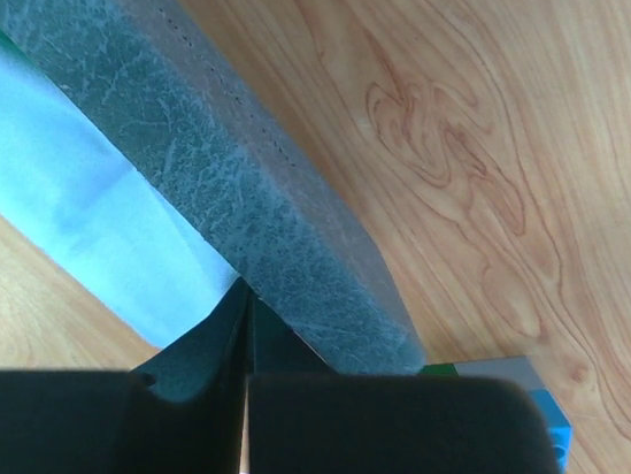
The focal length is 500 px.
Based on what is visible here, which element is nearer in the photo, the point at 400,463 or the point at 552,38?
the point at 400,463

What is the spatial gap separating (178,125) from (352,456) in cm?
6.6

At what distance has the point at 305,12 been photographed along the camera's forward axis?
5.98 inches

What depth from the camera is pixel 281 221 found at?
0.308ft

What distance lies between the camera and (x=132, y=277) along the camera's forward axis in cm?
16.6

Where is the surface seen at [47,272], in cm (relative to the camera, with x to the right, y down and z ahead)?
(-10.7, 1.4, 18.8)

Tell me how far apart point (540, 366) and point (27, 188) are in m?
0.218

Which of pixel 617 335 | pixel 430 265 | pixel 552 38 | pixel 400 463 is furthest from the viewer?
pixel 617 335

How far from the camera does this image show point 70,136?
142 mm

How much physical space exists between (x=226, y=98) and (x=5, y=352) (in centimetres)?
17.4

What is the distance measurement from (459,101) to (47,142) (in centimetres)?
13.3

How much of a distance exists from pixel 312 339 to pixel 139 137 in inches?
2.11

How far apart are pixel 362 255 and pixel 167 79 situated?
2.71 inches

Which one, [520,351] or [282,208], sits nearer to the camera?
[282,208]

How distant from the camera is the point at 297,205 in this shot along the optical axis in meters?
0.096

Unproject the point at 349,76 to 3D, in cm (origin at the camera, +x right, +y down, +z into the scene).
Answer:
(1.1, -5.3, 16.2)

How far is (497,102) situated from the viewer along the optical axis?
17.0 centimetres

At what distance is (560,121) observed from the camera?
175 mm

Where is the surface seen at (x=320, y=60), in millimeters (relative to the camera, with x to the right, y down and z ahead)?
(1, -57, 159)

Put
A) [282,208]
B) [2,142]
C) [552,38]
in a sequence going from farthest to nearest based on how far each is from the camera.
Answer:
[552,38] → [2,142] → [282,208]

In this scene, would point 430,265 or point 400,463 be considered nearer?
point 400,463

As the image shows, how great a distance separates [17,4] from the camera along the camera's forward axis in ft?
0.231

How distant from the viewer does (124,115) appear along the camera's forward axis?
0.263ft
